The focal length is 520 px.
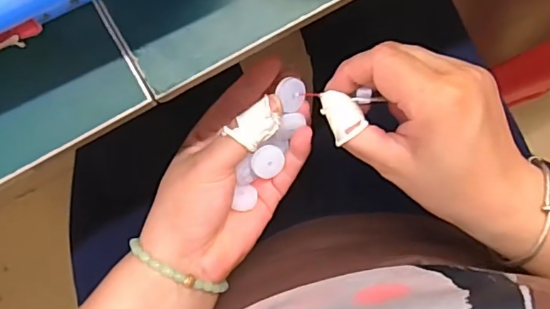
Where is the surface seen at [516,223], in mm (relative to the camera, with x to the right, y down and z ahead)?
(132, 38, 285)

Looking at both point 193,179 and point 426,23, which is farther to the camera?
point 426,23

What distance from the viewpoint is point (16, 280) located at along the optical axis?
36.54 inches

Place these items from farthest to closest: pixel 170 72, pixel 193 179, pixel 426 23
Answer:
pixel 426 23
pixel 193 179
pixel 170 72

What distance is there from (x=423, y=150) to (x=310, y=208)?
0.596 ft

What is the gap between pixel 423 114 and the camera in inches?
10.45

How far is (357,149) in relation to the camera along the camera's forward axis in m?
0.297

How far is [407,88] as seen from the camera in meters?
0.266

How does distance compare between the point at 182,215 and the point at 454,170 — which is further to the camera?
the point at 182,215

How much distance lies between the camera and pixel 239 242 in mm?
327

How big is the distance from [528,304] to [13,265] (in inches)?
36.22

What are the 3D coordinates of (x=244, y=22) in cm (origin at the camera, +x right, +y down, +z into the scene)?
(-1.4, -6.0, 23.8)

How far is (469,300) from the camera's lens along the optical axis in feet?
0.779

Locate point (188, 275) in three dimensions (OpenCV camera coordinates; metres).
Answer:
(-0.051, 0.072, 0.308)

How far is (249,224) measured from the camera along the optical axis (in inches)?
13.01

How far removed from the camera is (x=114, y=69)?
23.0 cm

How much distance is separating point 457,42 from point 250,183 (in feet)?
0.945

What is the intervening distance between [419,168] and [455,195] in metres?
0.024

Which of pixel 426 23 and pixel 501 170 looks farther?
pixel 426 23

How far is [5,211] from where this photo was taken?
91.9cm

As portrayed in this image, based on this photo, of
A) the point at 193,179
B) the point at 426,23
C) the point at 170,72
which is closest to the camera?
the point at 170,72

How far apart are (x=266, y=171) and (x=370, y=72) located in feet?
0.294

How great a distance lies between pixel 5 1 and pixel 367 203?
0.328 meters
